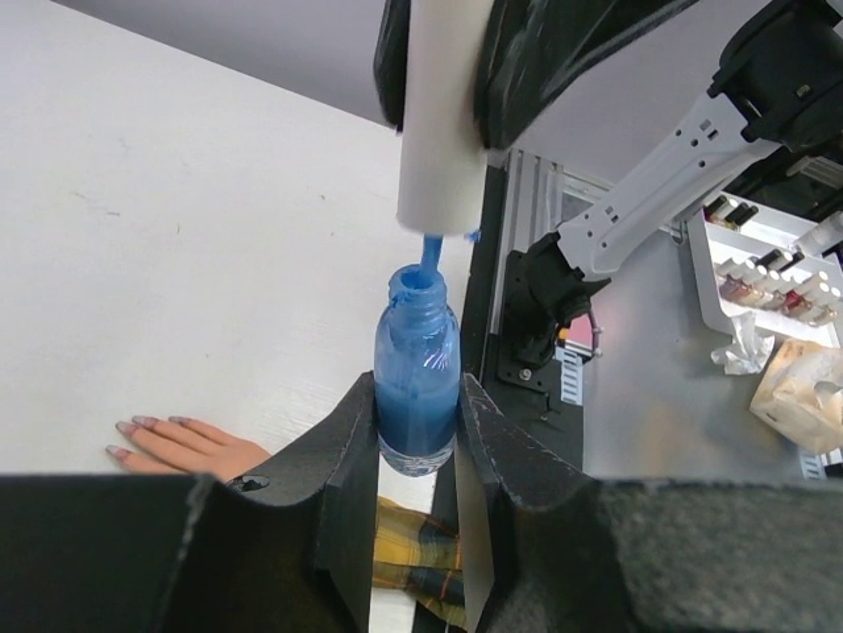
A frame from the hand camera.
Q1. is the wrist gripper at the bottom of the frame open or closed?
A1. It's closed on a small glass bottle.

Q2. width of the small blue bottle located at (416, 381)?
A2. 0.8 in

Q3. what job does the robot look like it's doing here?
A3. It seems to be handling nail polish, with the brush cap either coming out of or going into the bottle, possibly to paint the fake hand's nails.

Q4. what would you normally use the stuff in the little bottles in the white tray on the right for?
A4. They look like nail polish bottles, which are used for painting fingernails or toenails.

